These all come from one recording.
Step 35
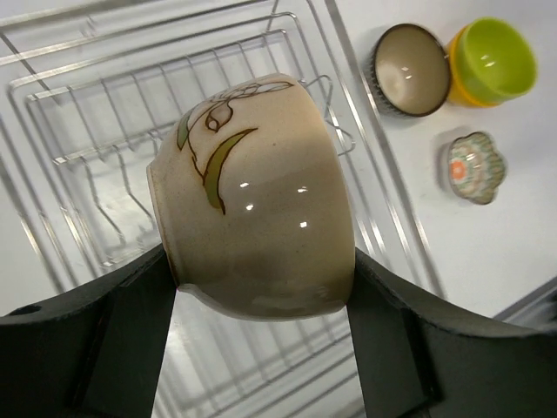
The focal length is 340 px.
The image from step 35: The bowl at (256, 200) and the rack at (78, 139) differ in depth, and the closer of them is the bowl.
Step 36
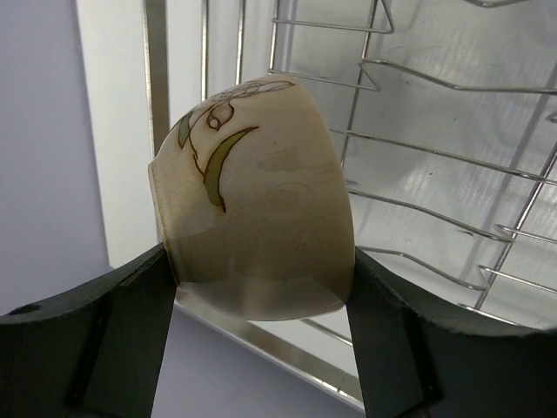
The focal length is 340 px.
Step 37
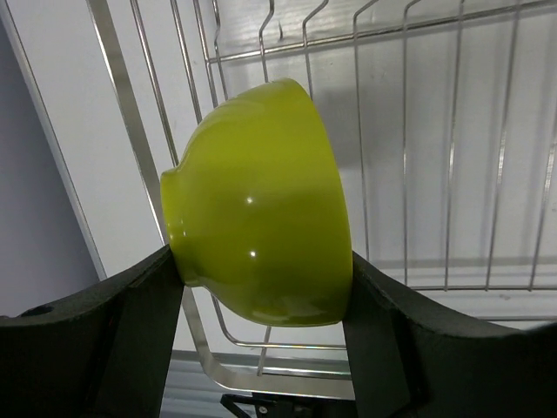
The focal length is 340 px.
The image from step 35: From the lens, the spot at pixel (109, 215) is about 36 centimeters away.
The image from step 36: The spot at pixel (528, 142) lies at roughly 20 centimeters from the camera.
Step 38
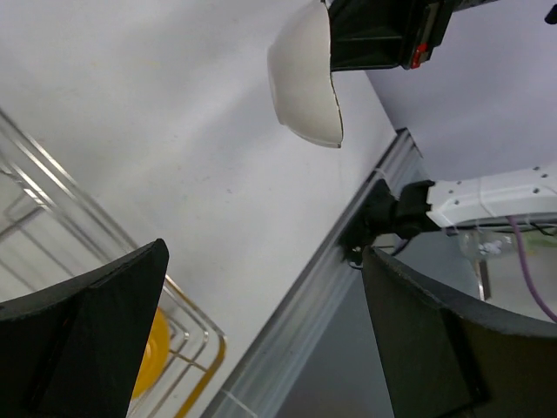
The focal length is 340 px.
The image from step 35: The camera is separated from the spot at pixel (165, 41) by 38 centimeters.
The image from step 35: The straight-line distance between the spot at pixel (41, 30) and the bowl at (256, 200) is 37 centimeters.
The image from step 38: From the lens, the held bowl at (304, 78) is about 19 centimeters away.
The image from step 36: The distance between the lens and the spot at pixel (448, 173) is 22 centimeters.
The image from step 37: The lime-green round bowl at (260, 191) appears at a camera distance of 11 centimeters.
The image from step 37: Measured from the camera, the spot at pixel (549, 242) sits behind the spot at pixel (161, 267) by 15 centimeters.
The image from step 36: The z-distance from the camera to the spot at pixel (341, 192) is 11 centimeters.
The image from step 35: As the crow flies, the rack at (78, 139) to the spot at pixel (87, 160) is 2 centimeters.
